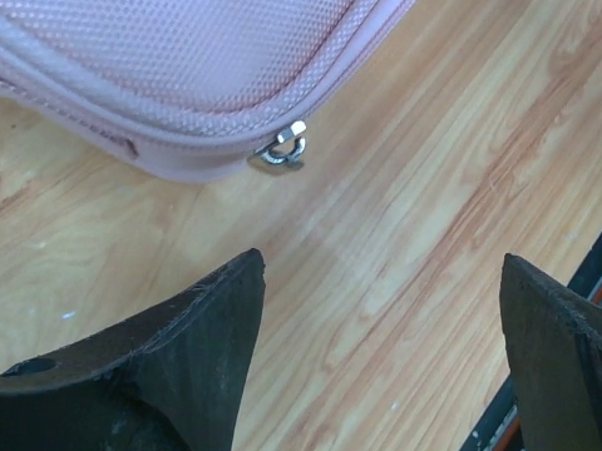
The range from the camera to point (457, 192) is 23.6 centimeters.
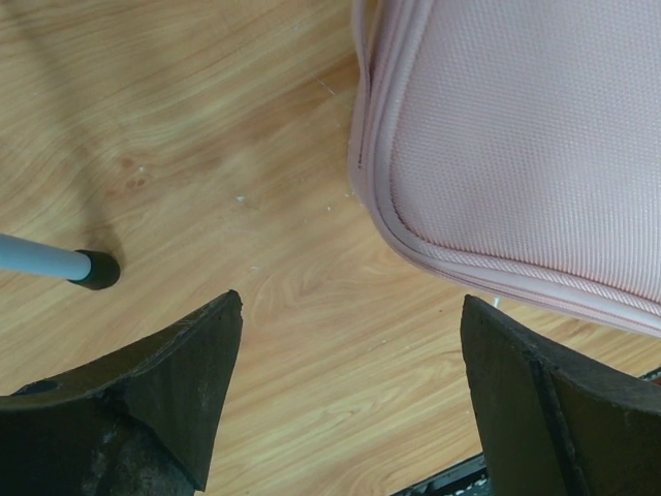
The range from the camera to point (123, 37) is 21.3 centimeters.
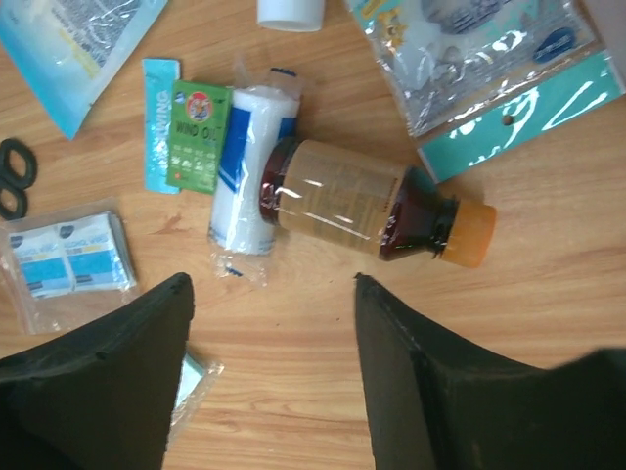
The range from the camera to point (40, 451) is 5.8 centimeters.
